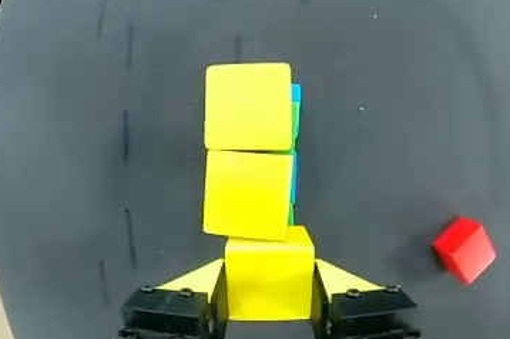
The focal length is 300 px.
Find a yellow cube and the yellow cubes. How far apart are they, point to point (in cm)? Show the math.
Yellow cube: pixel (269, 279), depth ≈ 10.1 cm
Yellow cubes: pixel (248, 104), depth ≈ 10.2 cm
Offset across the image ≈ 6.3 cm
Depth offset = 10.2 − 10.1 = 0.1 cm
Total distance = √(offset across the image² + depth offset²) = √(6.3² + 0.1²) = 6.3 cm
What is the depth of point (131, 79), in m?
0.199
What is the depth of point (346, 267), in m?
0.187
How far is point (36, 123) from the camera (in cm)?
20.7
